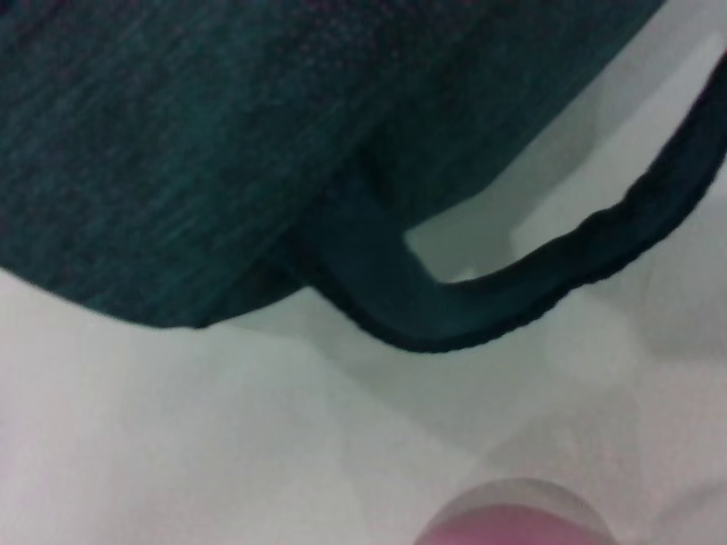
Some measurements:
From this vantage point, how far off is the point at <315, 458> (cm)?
26cm
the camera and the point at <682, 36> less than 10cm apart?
no
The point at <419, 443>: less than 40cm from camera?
yes
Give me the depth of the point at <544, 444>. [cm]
23cm
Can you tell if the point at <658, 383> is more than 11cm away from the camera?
yes
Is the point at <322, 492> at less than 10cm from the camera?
no
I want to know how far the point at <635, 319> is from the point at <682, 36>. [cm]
10cm
